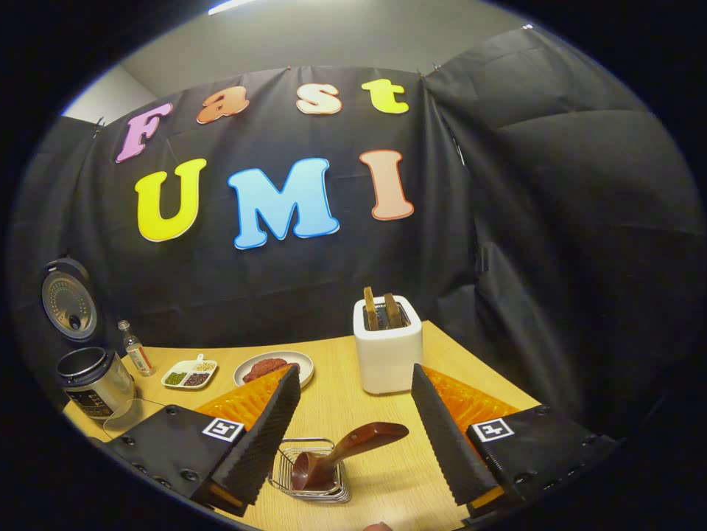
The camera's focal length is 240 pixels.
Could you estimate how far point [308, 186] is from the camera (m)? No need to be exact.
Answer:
About 0.81 meters.
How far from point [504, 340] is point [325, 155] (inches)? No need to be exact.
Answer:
About 40 inches.
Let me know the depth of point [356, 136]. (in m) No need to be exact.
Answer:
About 0.85 meters.
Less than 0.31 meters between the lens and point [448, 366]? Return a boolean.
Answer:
False
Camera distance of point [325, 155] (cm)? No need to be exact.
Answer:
About 82 centimeters.
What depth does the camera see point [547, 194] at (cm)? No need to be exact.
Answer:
About 50 centimeters.
